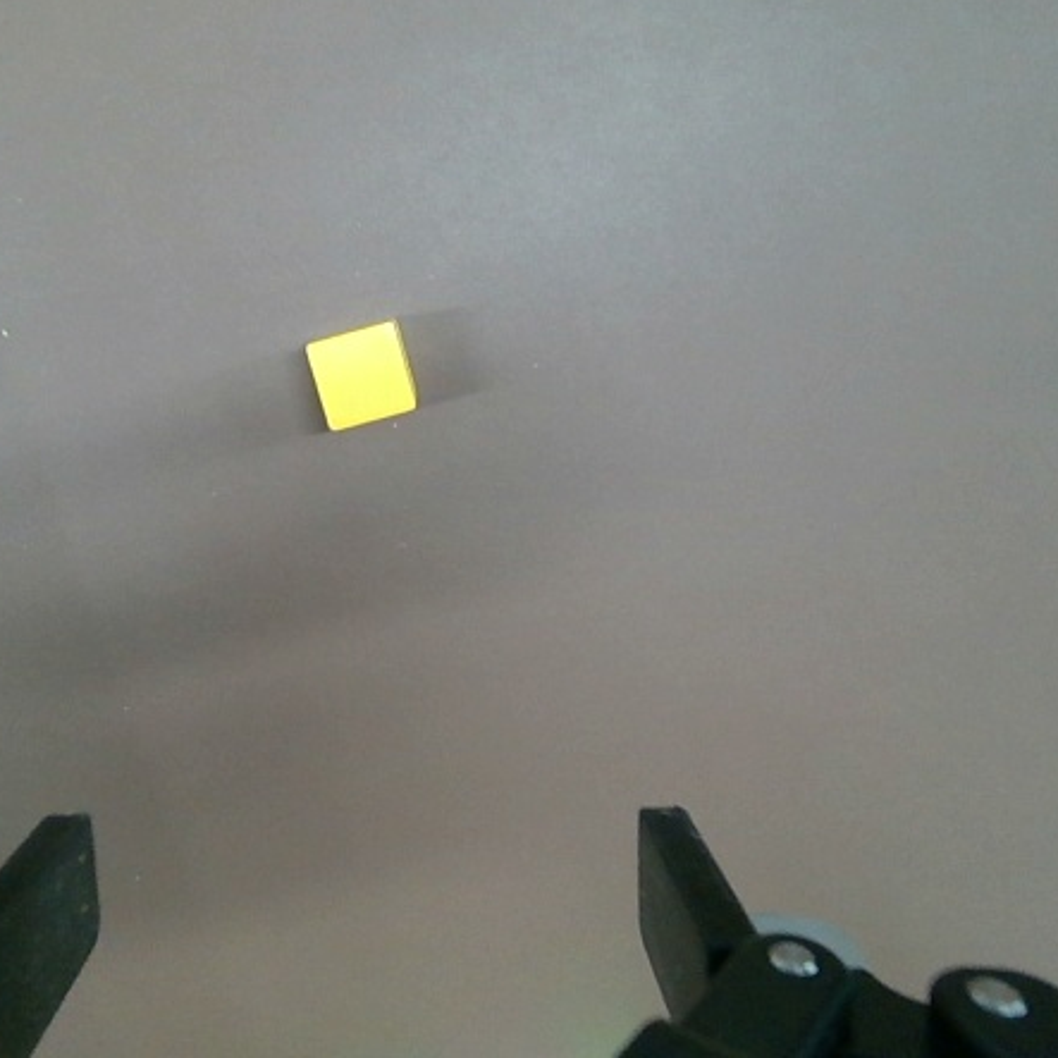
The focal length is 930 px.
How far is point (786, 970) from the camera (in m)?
0.101
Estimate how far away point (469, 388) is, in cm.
55.1
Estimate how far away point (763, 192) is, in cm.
52.3
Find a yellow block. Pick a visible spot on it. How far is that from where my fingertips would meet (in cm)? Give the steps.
Where the fingertips would meet: at (367, 825), depth ≈ 16.4 cm
Yellow block: at (361, 371), depth ≈ 50.6 cm
Forward = object depth - fingertip depth = 50.6 - 16.4 = 34.2 cm
Right of the fingertips ≈ -2.6 cm
Down from the fingertips ≈ -12.4 cm
Distance = sqrt(forward^2 + right^2 + down^2) = sqrt(34.2^2 + (-2.6)^2 + (-12.4)^2) = 36.5 cm
